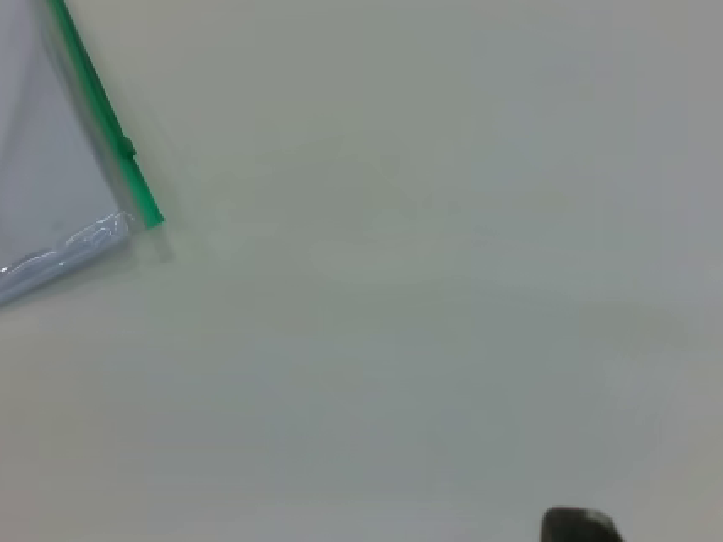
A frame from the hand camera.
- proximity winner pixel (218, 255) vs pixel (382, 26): pixel (218, 255)
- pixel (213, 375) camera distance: 51.5cm
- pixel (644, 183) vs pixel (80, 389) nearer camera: pixel (80, 389)
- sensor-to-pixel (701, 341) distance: 53.0cm
